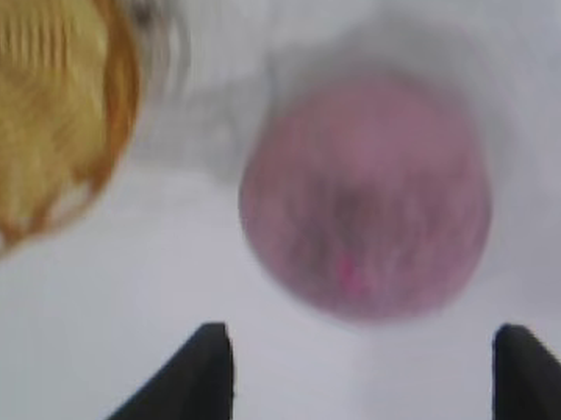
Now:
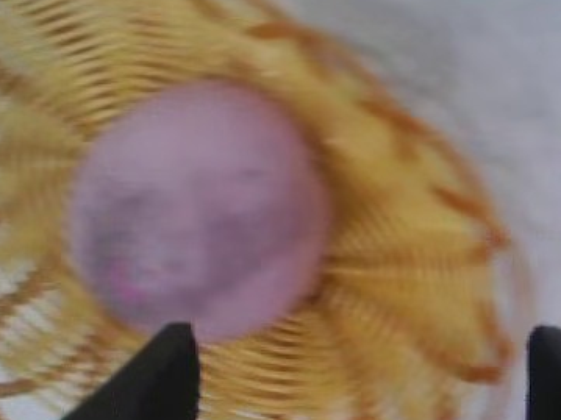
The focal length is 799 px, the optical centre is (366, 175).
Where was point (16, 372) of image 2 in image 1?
out of view
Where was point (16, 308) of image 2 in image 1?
out of view
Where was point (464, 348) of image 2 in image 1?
[93, 40]
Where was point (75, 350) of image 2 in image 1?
out of view
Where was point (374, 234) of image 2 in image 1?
out of view
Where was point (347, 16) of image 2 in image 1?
out of view
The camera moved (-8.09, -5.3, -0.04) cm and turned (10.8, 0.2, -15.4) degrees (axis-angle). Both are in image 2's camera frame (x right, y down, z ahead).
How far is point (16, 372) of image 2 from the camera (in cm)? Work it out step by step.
Same point in image 1: out of view, so can't triangulate
Estimated depth ≈ 21.6 cm
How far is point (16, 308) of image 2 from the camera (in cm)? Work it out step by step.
Same point in image 1: out of view, so can't triangulate
Estimated depth ≈ 21.0 cm
